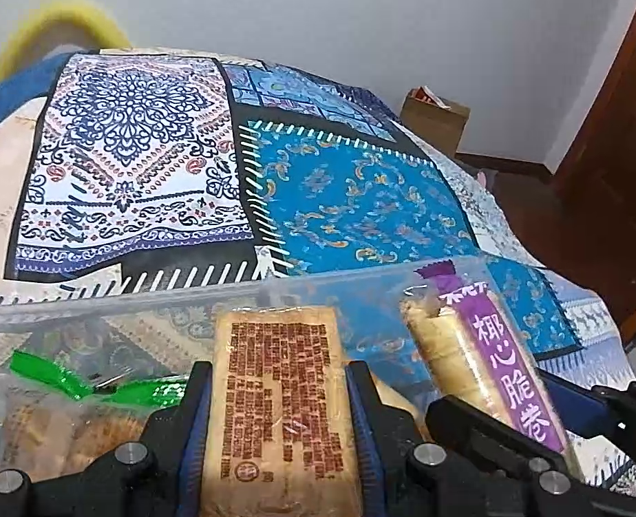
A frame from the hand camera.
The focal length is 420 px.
### If I'm looking through this camera, how far away is pixel [288, 33]?
1.126m

### If I'm looking through this camera, how far away is pixel [30, 501]?
0.057m

### If I'm looking through this camera, how far away is pixel [202, 208]?
0.286m

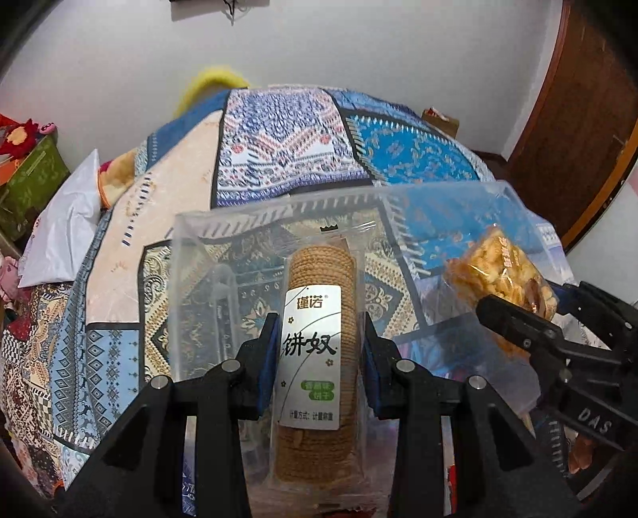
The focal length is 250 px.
### If I'm looking through this camera, how far away is pixel [244, 77]?
0.850m

### If I'm looking through this camera, how far away is pixel [281, 211]?
0.225m

### If I'm looking through this camera, how far away is pixel [229, 377]?
0.070m

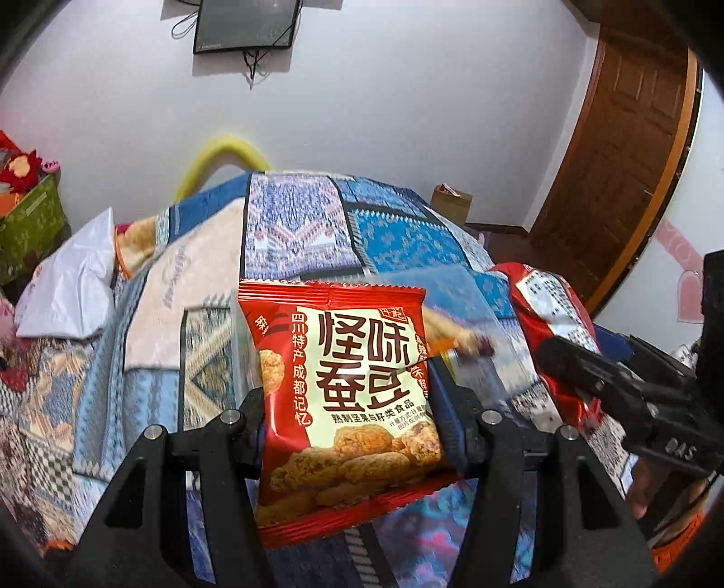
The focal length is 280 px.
### If I'm looking through this camera, how far away is pixel [449, 158]?
1.396m

### If I'm looking through this camera, how far away is pixel [265, 505]?
0.066m

### If I'm looking through this camera, how far away is pixel [460, 502]?
0.191m

